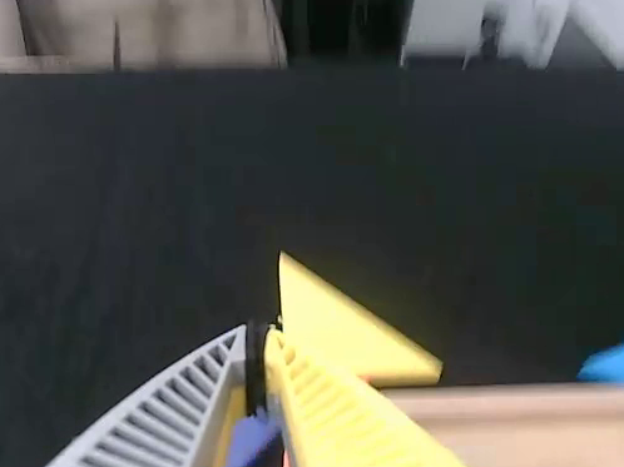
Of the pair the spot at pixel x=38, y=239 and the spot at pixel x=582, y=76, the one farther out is the spot at pixel x=582, y=76.
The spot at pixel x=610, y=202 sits 361 mm from the camera.
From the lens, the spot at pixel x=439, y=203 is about 357 mm away.
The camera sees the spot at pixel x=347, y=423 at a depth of 96 mm.
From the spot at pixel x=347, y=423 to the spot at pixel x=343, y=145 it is 317 mm.
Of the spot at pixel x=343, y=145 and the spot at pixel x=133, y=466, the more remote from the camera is the spot at pixel x=343, y=145.
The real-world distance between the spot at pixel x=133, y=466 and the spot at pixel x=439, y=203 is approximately 299 mm.
